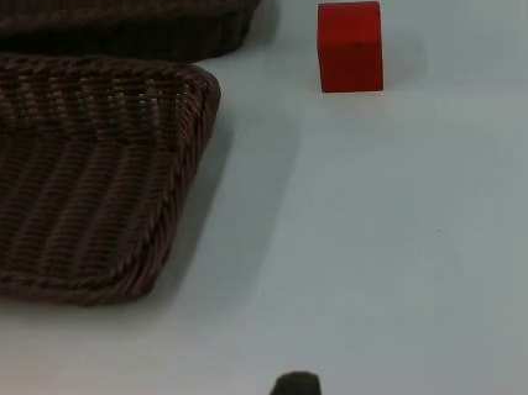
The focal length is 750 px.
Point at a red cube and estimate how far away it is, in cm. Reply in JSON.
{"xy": [351, 48], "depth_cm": 55.8}
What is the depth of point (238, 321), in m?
0.46
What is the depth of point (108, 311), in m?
0.47
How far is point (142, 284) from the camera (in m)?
0.44
